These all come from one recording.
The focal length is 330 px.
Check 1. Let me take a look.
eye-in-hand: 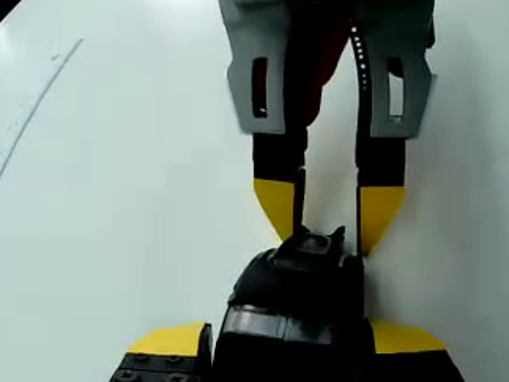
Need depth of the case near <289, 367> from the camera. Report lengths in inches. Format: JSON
{"result_in": 3.3}
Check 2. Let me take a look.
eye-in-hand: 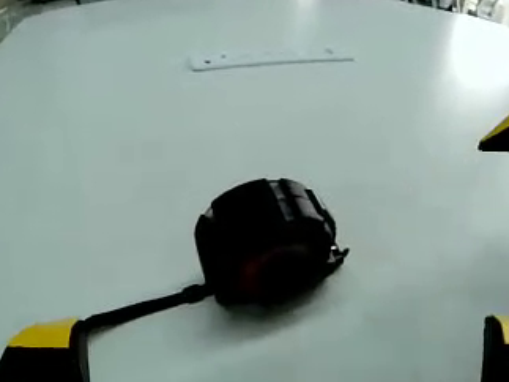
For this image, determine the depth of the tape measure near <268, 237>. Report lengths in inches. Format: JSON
{"result_in": 7.2}
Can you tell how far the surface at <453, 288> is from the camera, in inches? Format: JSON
{"result_in": 9.0}
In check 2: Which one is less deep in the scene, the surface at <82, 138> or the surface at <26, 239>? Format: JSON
{"result": "surface at <26, 239>"}
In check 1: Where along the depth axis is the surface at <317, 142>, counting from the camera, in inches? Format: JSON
{"result_in": 8.5}
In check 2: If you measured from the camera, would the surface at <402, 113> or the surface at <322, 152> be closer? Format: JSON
{"result": "surface at <322, 152>"}
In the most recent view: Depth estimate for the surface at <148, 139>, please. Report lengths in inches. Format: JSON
{"result_in": 13.6}
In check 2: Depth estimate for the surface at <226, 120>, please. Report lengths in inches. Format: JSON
{"result_in": 14.8}
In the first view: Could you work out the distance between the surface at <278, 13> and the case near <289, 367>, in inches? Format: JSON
{"result_in": 5.3}
